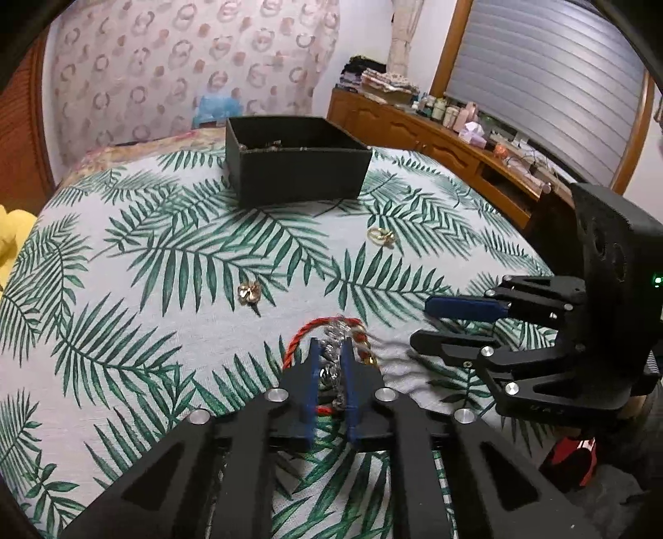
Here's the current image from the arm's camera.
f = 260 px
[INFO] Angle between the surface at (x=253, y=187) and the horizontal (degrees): 88
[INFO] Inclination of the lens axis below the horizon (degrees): 45
